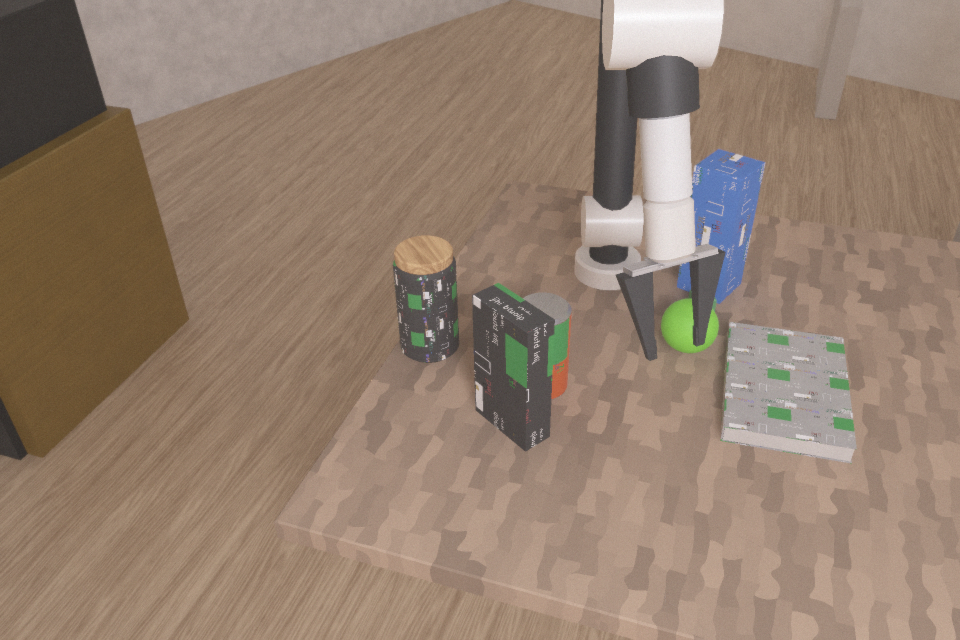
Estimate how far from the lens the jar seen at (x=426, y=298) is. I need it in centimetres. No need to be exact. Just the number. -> 101
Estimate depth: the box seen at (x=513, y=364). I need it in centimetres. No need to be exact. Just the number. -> 89
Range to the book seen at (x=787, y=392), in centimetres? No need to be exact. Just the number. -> 98
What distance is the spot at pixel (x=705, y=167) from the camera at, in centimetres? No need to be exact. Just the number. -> 109
